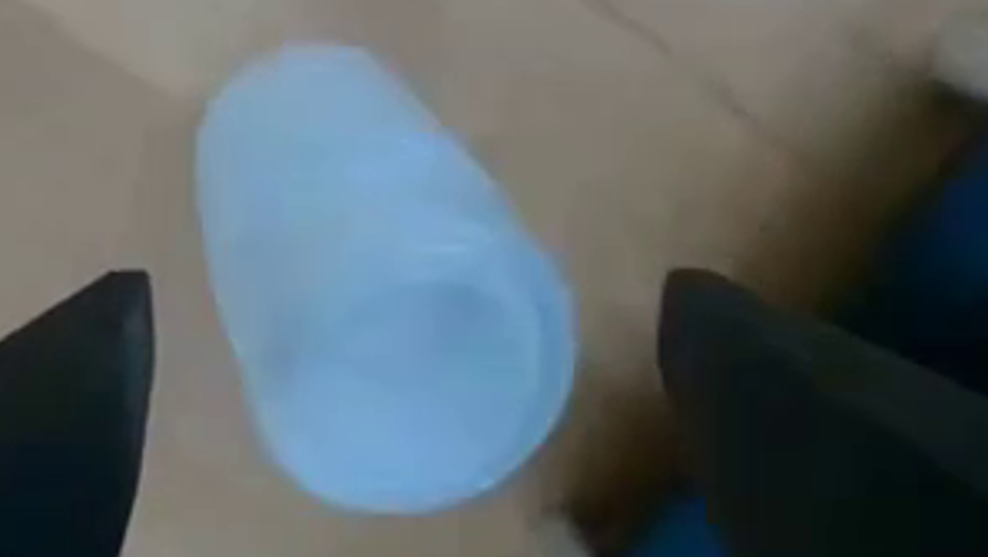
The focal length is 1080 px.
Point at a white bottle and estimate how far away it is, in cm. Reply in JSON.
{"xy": [396, 309], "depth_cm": 9.8}
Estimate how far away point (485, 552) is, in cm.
18.6
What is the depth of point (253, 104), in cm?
14.1
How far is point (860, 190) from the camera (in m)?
0.176
